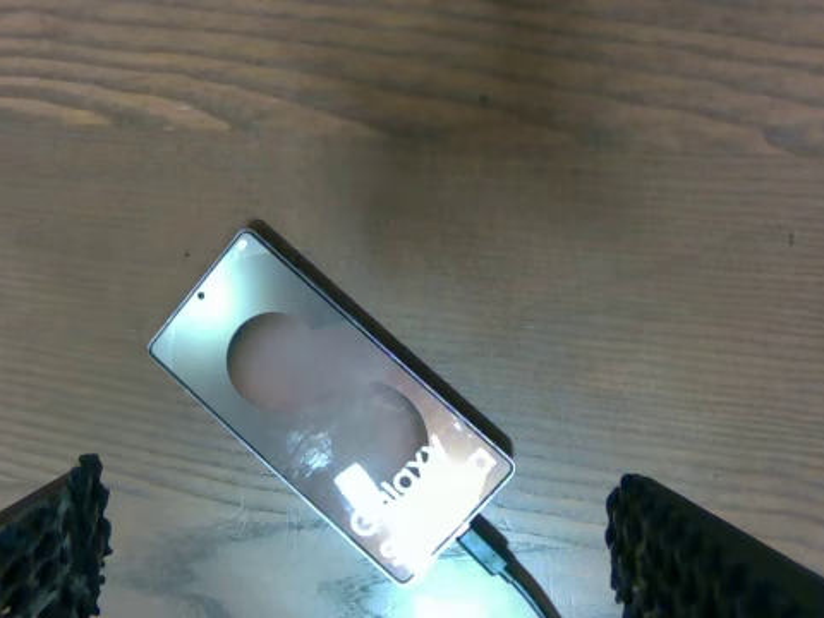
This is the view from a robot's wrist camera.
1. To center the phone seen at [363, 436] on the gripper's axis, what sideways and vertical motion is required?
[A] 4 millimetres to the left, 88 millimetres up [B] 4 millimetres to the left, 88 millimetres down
[B] 4 millimetres to the left, 88 millimetres down
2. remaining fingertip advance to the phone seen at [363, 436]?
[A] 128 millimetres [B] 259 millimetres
[A] 128 millimetres
